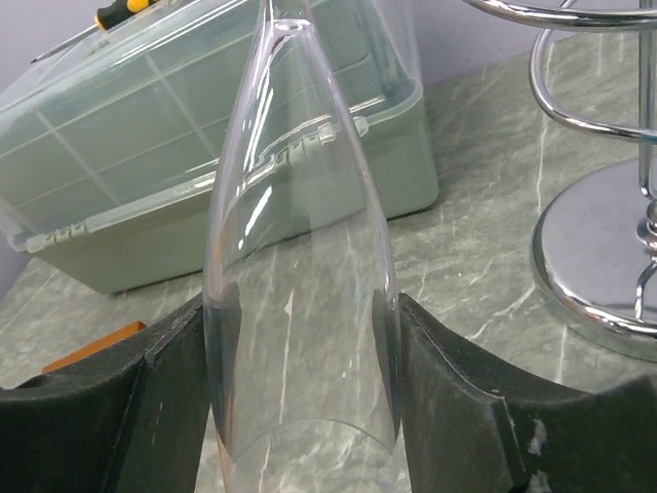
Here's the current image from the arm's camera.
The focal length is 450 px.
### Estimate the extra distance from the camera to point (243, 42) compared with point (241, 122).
Point (243, 42) is farther by 16.8 cm.

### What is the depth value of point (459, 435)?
Approximately 6.9 cm.

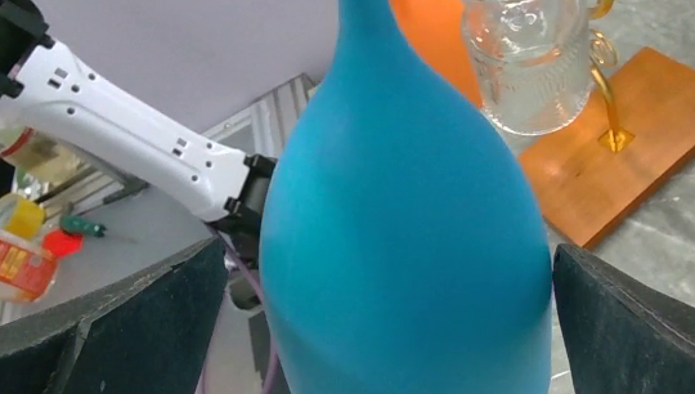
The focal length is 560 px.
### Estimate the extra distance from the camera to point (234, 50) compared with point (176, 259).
Point (234, 50) is farther by 65.4 cm.

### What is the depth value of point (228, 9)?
Approximately 73.7 cm.

